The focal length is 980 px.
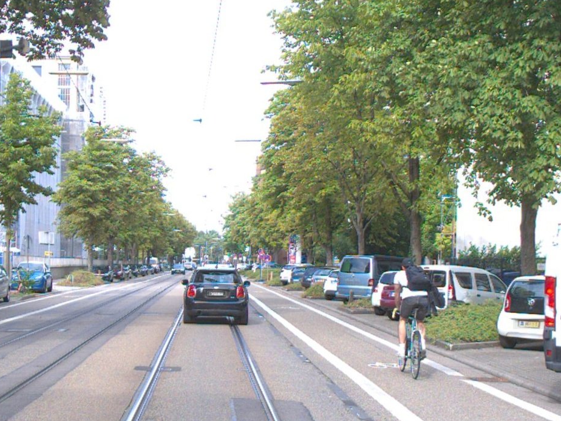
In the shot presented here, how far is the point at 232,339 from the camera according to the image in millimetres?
19832

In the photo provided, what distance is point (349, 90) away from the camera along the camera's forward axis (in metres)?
35.2

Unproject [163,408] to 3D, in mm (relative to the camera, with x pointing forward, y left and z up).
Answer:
(10236, 1239, -1996)

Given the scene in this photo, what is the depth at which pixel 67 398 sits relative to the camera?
35.5ft

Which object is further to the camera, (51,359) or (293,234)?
(293,234)

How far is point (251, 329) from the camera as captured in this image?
2326 cm

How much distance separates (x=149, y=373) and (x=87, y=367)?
1.31m

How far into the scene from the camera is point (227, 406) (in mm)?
10539

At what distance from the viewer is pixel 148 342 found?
1857cm

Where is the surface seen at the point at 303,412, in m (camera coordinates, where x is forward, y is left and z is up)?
(10.37, -0.25, -2.03)

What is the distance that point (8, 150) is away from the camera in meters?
41.8

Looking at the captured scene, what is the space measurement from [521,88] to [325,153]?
25.4 meters

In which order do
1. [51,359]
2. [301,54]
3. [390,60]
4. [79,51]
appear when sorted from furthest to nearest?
[301,54]
[79,51]
[390,60]
[51,359]

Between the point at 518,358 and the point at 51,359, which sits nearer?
the point at 51,359

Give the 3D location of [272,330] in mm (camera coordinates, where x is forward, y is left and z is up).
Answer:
(23241, 188, -2708)

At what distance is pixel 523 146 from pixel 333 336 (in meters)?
5.53

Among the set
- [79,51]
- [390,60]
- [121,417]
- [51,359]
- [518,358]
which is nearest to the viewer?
[121,417]

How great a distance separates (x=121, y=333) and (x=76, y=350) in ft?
12.4

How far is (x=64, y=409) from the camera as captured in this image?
9966 mm

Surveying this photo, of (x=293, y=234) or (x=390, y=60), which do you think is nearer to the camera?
(x=390, y=60)

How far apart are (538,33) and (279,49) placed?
58.5 feet

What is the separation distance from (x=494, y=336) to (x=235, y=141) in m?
40.8

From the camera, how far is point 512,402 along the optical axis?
40.0ft
